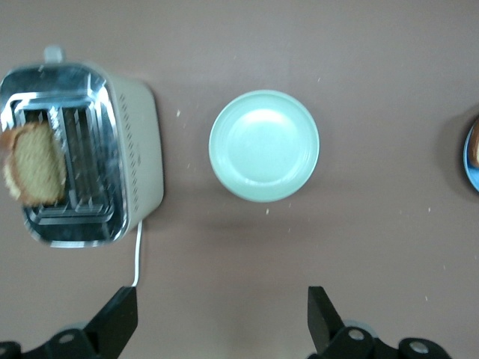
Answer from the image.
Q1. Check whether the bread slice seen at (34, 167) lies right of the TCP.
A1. no

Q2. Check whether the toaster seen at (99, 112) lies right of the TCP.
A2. no

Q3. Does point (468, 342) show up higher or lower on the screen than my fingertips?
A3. In the shot, point (468, 342) appears lower than the fingertips.

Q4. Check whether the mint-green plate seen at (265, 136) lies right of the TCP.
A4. yes

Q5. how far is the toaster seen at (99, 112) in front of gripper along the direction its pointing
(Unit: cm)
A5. Around 21.4 centimetres to go.

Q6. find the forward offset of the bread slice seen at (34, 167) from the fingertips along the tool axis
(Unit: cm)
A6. Close to 20.6 centimetres.

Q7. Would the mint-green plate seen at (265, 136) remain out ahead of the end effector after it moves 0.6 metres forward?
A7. no

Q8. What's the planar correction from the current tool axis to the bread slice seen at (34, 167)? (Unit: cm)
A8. It's 25.4 centimetres to the left and 6.3 centimetres up in the gripper's frame.

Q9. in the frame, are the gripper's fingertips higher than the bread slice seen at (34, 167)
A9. No.

